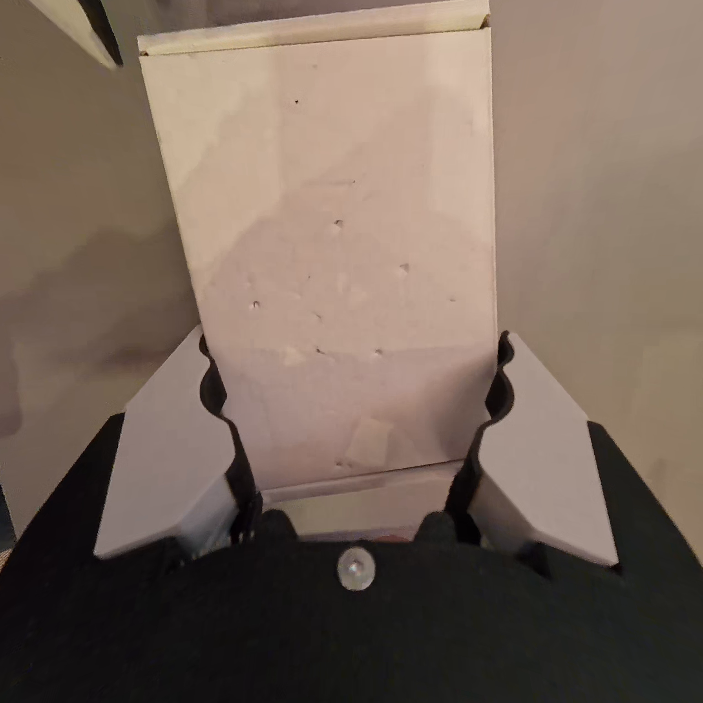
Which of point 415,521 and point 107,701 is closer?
point 107,701

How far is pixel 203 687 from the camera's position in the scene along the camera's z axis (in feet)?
0.13

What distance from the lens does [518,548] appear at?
6.1 cm

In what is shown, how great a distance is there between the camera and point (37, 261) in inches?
6.26

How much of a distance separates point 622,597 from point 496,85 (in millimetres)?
199

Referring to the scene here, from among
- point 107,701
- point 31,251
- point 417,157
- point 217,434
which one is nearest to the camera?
point 107,701

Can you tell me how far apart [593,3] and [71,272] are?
0.28 m

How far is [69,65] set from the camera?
145mm

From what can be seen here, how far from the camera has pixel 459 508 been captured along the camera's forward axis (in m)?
0.13

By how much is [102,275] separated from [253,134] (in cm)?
11.9

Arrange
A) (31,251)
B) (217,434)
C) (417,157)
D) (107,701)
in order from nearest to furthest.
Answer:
(107,701) → (217,434) → (417,157) → (31,251)

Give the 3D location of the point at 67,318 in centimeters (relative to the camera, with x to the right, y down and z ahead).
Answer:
(-14.6, -1.7, 16.4)

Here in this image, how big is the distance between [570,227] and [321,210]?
0.14 meters

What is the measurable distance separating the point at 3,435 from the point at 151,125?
0.18 metres

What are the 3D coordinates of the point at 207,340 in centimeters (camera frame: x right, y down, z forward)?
(-4.9, -0.4, 11.0)

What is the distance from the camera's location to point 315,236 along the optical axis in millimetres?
104

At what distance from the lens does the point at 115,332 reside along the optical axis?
0.547 feet

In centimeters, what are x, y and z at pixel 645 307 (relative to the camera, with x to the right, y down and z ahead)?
(16.4, -2.4, 17.5)

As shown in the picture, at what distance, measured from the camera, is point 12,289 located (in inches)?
6.33

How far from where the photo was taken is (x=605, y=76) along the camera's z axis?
0.15m

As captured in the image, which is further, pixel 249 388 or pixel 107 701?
pixel 249 388

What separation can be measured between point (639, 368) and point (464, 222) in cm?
15.8

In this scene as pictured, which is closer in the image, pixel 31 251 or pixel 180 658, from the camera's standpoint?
pixel 180 658
